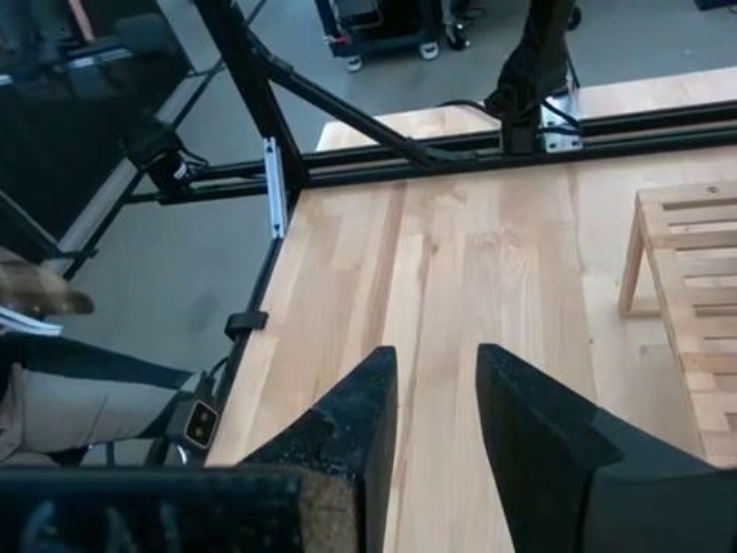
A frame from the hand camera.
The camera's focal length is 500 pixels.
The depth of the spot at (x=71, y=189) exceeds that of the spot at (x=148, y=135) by 1838 mm.
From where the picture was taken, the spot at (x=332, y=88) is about 2879 mm away.
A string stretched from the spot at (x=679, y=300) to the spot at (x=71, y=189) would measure 2935 mm.
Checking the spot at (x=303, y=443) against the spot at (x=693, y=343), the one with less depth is the spot at (x=303, y=443).
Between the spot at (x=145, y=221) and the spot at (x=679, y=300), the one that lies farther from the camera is the spot at (x=145, y=221).
